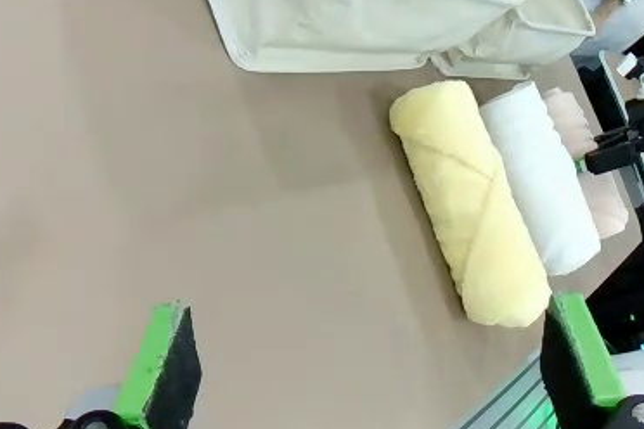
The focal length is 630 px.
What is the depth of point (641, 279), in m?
1.93
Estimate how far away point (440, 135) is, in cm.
53.2
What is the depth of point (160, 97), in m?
0.39
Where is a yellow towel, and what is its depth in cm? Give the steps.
Pixel: (497, 274)
Edge pixels: (424, 87), (519, 325)
Apparent size = √((519 − 424)² + (325 − 87)²) = 256 px
Physical size ≈ 22.0 cm
Distance = focal length × physical size / apparent size = 630 × 22.0 / 256 = 54.1 cm
